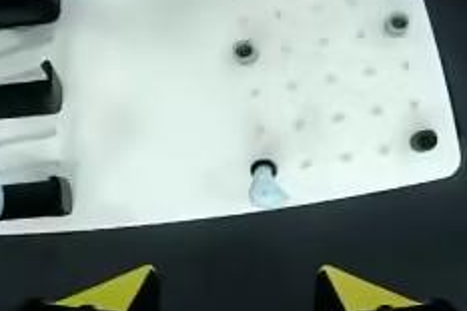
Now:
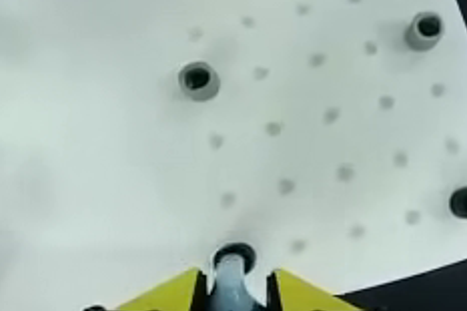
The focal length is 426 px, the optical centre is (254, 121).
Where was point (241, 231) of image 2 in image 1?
[268, 152]
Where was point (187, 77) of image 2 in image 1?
[236, 50]
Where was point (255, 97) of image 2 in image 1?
[281, 65]
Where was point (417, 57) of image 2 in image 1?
[392, 42]
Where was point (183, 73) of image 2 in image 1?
[233, 47]
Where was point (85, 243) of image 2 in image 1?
[160, 161]
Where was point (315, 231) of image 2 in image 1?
[317, 155]
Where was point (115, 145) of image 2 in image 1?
[185, 94]
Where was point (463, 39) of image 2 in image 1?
[427, 30]
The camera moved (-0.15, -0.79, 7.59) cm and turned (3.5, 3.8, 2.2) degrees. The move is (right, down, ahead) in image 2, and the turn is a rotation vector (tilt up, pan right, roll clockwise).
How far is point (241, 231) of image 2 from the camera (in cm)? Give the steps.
Same point in image 1: (268, 152)
Lens distortion: small
Without the rotation = (268, 152) rotated by (-3.5, -3.8, -2.2) degrees = (241, 178)
Shift in y = 178 − 231 = -53 px
Pixels from centre = 178 − 121 = 57 px
Depth = (focal length × move down − pixels from centre × move ahead) / shift = (426 × (-0.79) − 57 × 7.59) / (-53) = (-336.54 − 432.63) / (-53) = -769.17 / (-53) = 14.5 cm
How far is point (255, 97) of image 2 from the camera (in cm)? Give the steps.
Same point in image 1: (281, 65)
Lens distortion: small
Without the rotation = (281, 65) rotated by (-3.5, -3.8, -2.2) degrees = (251, 91)
Shift in y = 91 − 97 = -6 px, too small to triangulate
Estimated depth ≈ 14.7 cm
